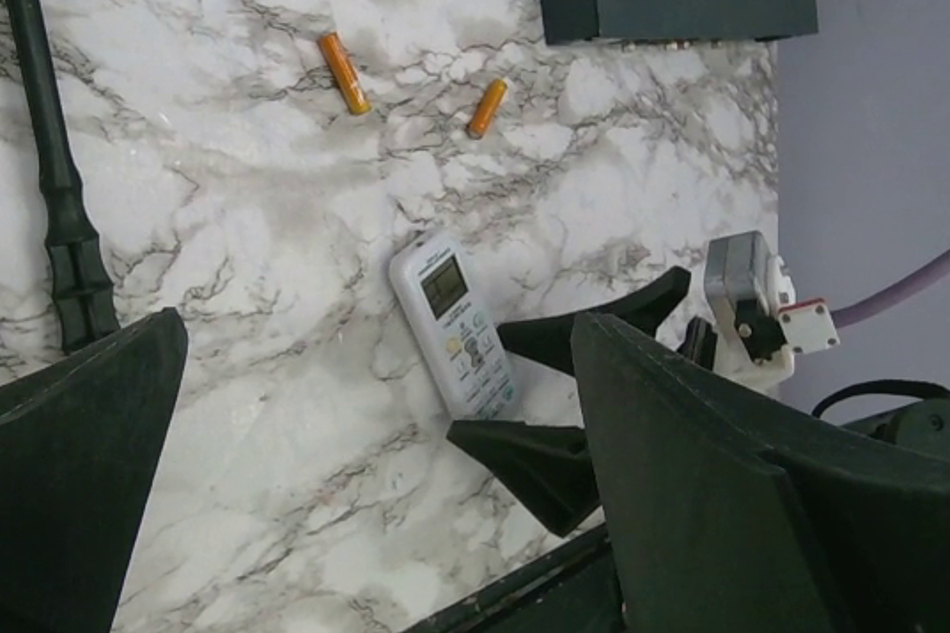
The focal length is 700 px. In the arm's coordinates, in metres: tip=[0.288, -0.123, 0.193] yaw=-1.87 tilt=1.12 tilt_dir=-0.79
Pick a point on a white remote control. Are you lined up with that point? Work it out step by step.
White remote control: pixel (449, 320)
Spot straight below the gripper: (102, 306)
Offset right in the picture ≈ 0.189 m
Offset up in the picture ≈ -0.014 m
Picture right, in the arm's axes = (cos(yaw), sin(yaw)) = (cos(-1.87), sin(-1.87)) = (-0.295, -0.956)
Picture up, in the arm's axes = (-sin(yaw), cos(yaw)) = (0.956, -0.295)
Move = offset right · picture right + offset up · picture up = 0.189 · (-0.295, -0.956) + (-0.014) · (0.956, -0.295) = (-0.069, -0.177) m
Goal = tip + move = (0.288, -0.123) + (-0.069, -0.177) = (0.219, -0.300) m
Distance to move = √((-0.069)² + (-0.177)²) = 0.190 m
Lined up (within 0.02 m)? 0.190 ≥ 0.02, so no
